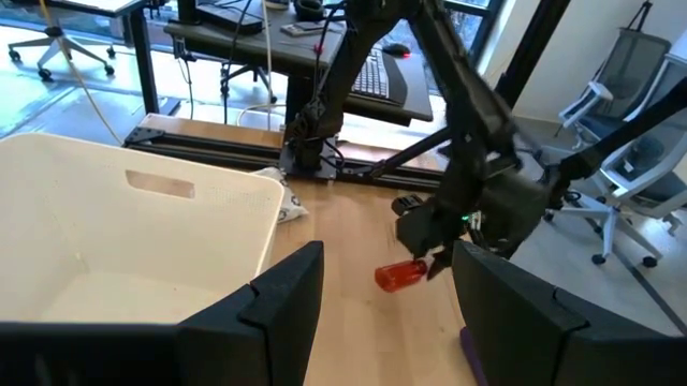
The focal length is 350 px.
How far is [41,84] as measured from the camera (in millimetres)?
2287

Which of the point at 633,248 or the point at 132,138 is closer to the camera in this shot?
the point at 132,138

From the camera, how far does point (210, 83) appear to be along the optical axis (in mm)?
2772

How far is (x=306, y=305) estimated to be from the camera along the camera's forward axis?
8.2 centimetres

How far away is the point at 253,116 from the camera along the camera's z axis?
2.532 m

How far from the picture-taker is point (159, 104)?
236.5cm

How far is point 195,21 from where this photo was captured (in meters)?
0.957

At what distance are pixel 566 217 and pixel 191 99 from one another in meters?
2.794

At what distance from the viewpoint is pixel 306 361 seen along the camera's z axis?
84 mm

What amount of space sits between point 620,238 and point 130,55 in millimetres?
3988

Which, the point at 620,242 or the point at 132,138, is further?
the point at 620,242

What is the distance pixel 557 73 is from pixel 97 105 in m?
3.865

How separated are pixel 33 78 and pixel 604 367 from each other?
3.220 m

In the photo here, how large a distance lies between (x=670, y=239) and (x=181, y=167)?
3.012 metres

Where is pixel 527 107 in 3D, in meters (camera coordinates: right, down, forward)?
(1.866, -0.917, 3.563)

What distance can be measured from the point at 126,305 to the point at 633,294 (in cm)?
251.3

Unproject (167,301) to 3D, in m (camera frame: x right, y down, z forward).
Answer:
(-0.250, 0.147, 0.482)

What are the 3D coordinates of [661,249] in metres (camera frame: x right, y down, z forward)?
(2.075, 0.348, 2.265)

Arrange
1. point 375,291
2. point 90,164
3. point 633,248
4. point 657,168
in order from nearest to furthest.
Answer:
point 90,164 < point 375,291 < point 657,168 < point 633,248

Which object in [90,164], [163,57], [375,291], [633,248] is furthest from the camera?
[163,57]

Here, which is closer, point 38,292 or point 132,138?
point 38,292

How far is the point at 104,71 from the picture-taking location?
2.570 m

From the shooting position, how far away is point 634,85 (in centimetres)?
264.2
